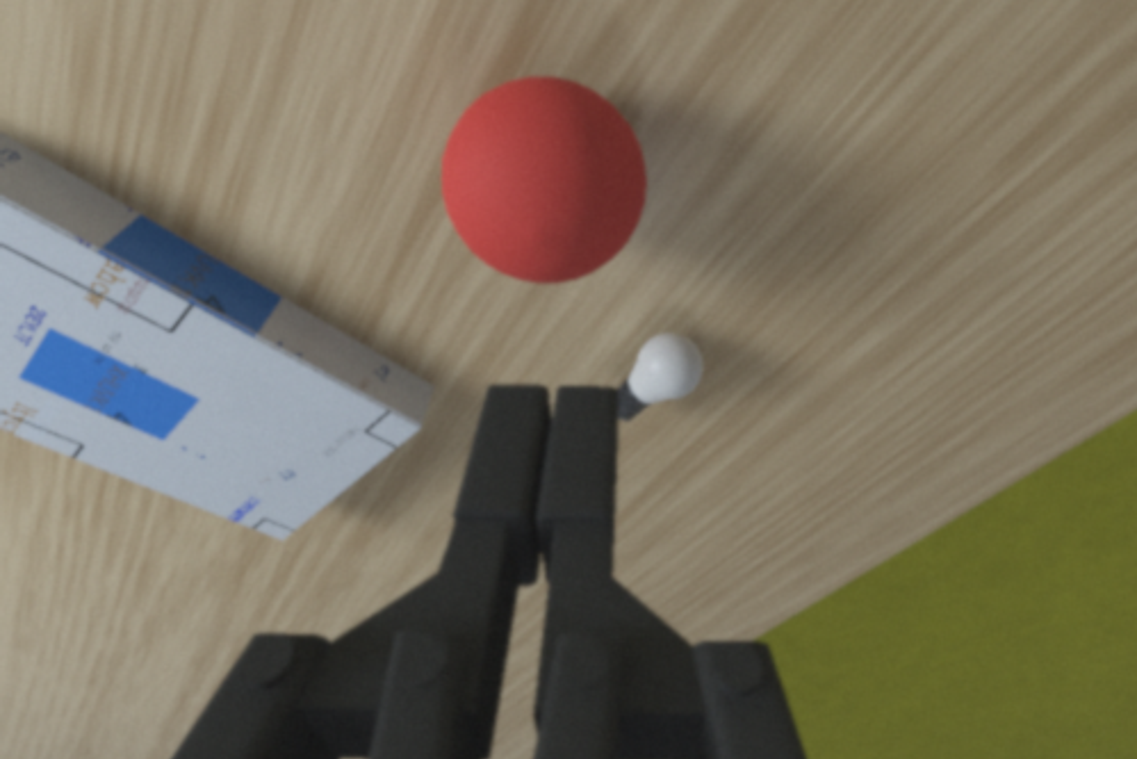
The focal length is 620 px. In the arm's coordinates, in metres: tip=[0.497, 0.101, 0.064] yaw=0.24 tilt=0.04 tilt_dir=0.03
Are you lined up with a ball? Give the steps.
Ball: at (543, 178)
Where the gripper would land: (580, 156)
Error right in the image ~ -0.010 m
Error up in the image ~ -0.004 m
Image right, in the arm's axes = (cos(yaw), sin(yaw)) = (cos(0.24), sin(0.24)) = (0.971, 0.238)
Image up, in the arm's axes = (-sin(yaw), cos(yaw)) = (-0.238, 0.971)
Move = error right * image right + error up * image up = -0.010 * (0.971, 0.238) + (-0.004) * (-0.238, 0.971) = (-0.009, -0.006) m
Target = tip + move = (0.497, 0.101) + (-0.009, -0.006) = (0.488, 0.095) m
Length of the move = sqrt((-0.009)**2 + (-0.006)**2) = 0.011 m
Lined up (within 0.02 m)? 0.011 < 0.02, so yes
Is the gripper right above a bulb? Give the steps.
Bulb: at (659, 374)
Where the gripper would land: (580, 156)
Error right in the image ~ 0.029 m
Error up in the image ~ -0.115 m
Image right, in the arm's axes = (cos(yaw), sin(yaw)) = (cos(0.24), sin(0.24)) = (0.971, 0.238)
Image up, in the arm's axes = (-sin(yaw), cos(yaw)) = (-0.238, 0.971)
Move = error right * image right + error up * image up = 0.029 * (0.971, 0.238) + (-0.115) * (-0.238, 0.971) = (0.056, -0.105) m
Target = tip + move = (0.497, 0.101) + (0.056, -0.105) = (0.553, -0.004) m
Length of the move = sqrt(0.056**2 + (-0.105)**2) = 0.119 m
Lined up (within 0.02 m)? 0.119 >= 0.02, so no
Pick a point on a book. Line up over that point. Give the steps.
Book: at (178, 361)
Where the gripper would land: (580, 156)
Error right in the image ~ -0.172 m
Error up in the image ~ -0.107 m
Image right, in the arm's axes = (cos(yaw), sin(yaw)) = (cos(0.24), sin(0.24)) = (0.971, 0.238)
Image up, in the arm's axes = (-sin(yaw), cos(yaw)) = (-0.238, 0.971)
Move = error right * image right + error up * image up = -0.172 * (0.971, 0.238) + (-0.107) * (-0.238, 0.971) = (-0.142, -0.145) m
Target = tip + move = (0.497, 0.101) + (-0.142, -0.145) = (0.355, -0.044) m
Length of the move = sqrt((-0.142)**2 + (-0.145)**2) = 0.203 m
Lined up to begin with (within 0.02 m)? 0.203 >= 0.02, so no
